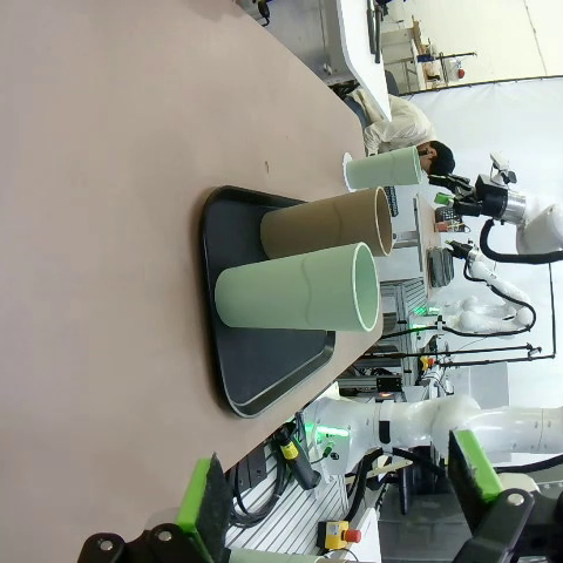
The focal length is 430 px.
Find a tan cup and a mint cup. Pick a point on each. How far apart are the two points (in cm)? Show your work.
Tan cup: pixel (353, 217), depth ~ 48.5 cm
Mint cup: pixel (324, 290), depth ~ 38.4 cm
Offset in the image plane ~ 8.8 cm
Depth offset = 48.5 - 38.4 = 10.1 cm
Straight-line distance = sqrt(offset in the image plane**2 + depth offset**2) = sqrt(8.8**2 + 10.1**2) = 13.4 cm
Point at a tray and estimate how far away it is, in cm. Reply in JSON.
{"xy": [259, 363], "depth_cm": 50.8}
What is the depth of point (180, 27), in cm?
38.2
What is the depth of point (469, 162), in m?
3.32
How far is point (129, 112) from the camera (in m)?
0.32
